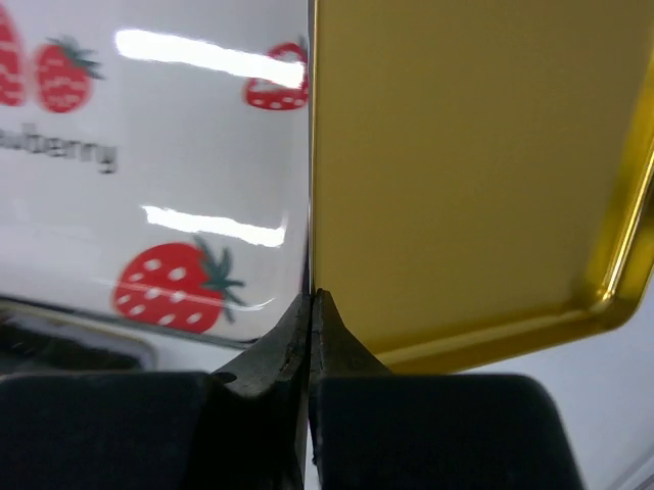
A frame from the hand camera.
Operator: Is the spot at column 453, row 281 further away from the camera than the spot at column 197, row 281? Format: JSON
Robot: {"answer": false}
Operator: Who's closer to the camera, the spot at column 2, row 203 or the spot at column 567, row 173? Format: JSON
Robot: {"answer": "spot at column 567, row 173"}
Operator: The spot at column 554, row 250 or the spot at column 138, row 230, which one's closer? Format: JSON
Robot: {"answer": "spot at column 554, row 250"}
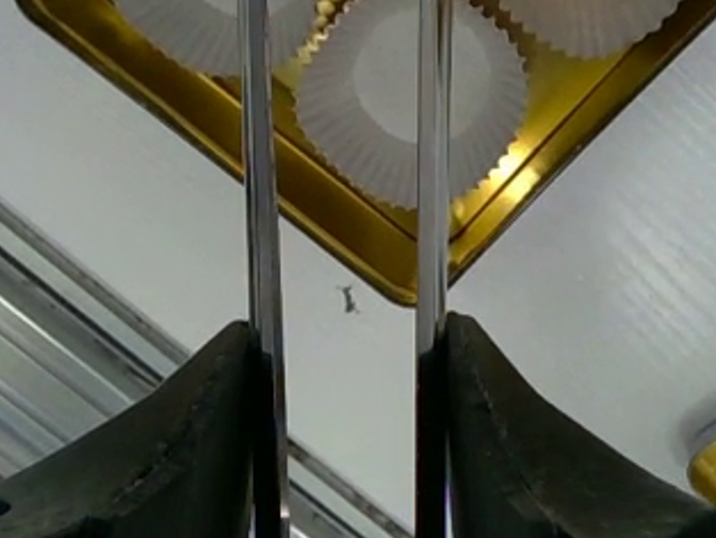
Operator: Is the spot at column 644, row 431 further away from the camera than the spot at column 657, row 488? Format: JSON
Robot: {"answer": true}
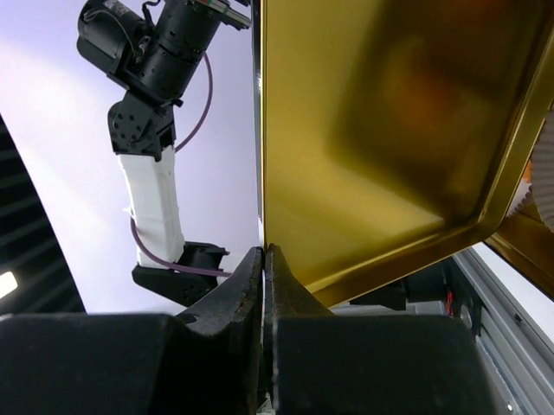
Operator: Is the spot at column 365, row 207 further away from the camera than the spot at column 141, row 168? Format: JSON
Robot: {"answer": false}
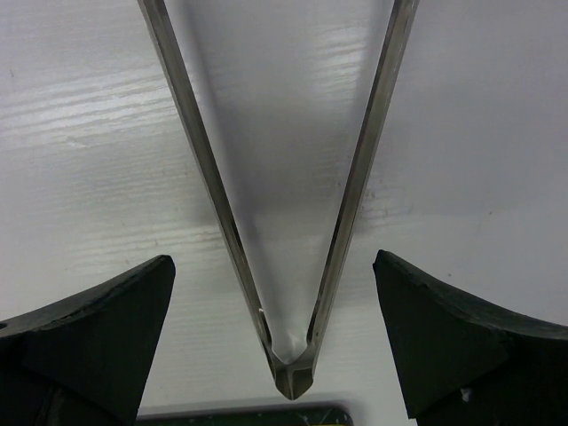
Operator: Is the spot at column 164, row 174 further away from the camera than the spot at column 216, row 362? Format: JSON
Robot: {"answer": false}
